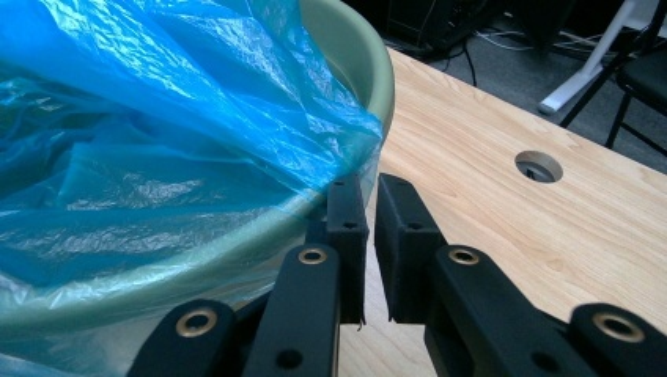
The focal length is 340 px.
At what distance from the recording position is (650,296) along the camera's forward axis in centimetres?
28.2

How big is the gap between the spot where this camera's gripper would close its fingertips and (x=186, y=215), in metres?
0.071

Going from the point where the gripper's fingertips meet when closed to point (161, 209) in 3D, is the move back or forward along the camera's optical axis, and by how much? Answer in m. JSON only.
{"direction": "forward", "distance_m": 0.026}

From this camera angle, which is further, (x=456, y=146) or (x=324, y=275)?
(x=456, y=146)

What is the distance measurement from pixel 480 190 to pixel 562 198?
83 mm

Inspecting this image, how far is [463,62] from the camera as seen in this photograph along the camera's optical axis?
1673 mm

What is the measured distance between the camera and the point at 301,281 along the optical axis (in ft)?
0.203

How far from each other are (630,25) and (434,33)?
2.471ft

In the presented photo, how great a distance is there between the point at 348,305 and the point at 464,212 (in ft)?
0.942

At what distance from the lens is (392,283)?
8.0cm

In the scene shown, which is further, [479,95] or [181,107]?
[479,95]

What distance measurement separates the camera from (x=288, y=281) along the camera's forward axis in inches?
2.45

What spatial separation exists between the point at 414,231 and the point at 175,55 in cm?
12.9

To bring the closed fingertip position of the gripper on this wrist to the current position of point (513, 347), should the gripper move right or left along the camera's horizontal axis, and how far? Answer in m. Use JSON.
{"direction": "right", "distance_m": 0.017}

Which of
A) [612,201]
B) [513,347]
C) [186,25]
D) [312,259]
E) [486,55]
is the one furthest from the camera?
[486,55]

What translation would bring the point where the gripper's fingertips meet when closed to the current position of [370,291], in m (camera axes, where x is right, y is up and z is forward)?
(0.022, -0.080, 0.173)

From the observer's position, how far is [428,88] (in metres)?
0.473

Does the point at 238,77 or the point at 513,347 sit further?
the point at 238,77

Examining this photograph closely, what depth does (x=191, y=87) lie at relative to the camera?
0.462ft

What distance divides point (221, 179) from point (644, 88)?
104.3 centimetres

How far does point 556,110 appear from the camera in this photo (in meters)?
1.398

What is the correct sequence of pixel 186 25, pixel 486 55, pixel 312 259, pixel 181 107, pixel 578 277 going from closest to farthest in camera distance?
1. pixel 312 259
2. pixel 181 107
3. pixel 186 25
4. pixel 578 277
5. pixel 486 55

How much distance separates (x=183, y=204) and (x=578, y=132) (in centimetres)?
160.5

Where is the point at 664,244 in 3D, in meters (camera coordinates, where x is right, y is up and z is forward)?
(0.305, -0.052, 0.313)

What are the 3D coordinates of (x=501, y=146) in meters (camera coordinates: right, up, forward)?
(0.196, 0.048, 0.398)

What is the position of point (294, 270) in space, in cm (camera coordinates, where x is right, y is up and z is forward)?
(-0.7, -1.6, 6.5)

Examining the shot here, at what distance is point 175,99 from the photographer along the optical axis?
13.8 cm
